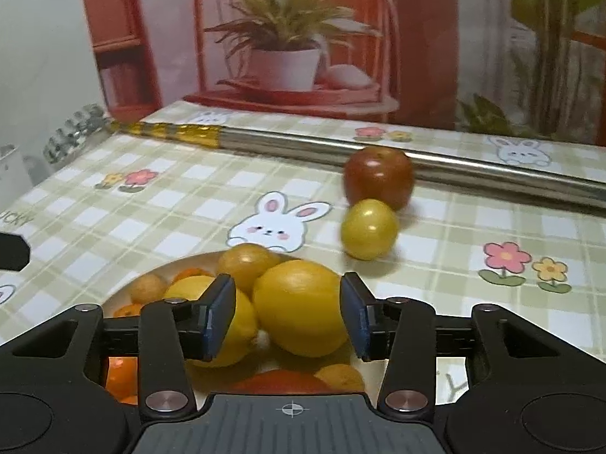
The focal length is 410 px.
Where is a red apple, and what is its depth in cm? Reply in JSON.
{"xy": [374, 173], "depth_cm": 34.6}
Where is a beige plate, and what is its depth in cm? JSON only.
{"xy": [268, 357], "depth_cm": 24.2}
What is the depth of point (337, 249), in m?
0.34
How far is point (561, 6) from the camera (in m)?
0.53
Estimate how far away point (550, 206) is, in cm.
34.6
